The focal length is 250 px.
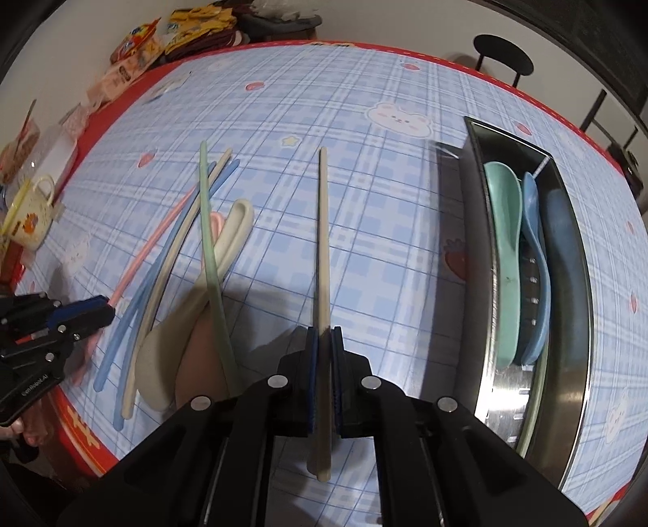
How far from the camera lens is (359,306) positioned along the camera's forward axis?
139 millimetres

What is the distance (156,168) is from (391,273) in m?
0.246

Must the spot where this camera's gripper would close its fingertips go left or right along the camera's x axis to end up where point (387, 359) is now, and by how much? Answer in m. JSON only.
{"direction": "right", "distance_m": 0.034}

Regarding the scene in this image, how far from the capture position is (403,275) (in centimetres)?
14.3

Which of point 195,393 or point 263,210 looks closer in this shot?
point 195,393

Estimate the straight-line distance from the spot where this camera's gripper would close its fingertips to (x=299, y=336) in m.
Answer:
0.014

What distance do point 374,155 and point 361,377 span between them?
16.5cm

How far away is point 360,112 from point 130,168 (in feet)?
0.870

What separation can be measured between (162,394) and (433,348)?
0.160m

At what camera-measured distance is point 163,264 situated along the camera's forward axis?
0.504 feet

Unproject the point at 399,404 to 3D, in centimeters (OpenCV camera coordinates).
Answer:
(2.4, 4.2, 6.7)

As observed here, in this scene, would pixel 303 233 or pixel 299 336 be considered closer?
pixel 299 336

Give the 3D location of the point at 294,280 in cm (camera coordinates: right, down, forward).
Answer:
(-1.6, 0.6, 14.6)

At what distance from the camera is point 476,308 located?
0.379ft

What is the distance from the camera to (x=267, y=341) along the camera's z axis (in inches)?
5.27

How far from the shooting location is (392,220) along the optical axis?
15.8cm

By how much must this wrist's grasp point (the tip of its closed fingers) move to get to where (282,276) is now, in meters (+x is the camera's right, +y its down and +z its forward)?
(-0.025, -0.033, 0.019)

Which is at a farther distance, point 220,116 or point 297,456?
point 220,116

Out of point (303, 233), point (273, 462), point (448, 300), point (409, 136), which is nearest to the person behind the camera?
point (273, 462)

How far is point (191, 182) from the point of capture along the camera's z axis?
186 millimetres

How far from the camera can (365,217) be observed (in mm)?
160

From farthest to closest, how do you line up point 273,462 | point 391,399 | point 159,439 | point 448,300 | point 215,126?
point 215,126, point 448,300, point 273,462, point 391,399, point 159,439

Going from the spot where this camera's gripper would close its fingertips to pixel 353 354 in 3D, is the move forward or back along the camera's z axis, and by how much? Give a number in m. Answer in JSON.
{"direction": "back", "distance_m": 0.031}

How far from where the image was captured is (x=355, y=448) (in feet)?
0.355

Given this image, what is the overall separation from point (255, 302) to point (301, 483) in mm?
113

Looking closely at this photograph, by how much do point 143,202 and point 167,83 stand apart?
1.129 ft

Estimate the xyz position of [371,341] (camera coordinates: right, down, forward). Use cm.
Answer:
(2.7, 3.9, 13.1)
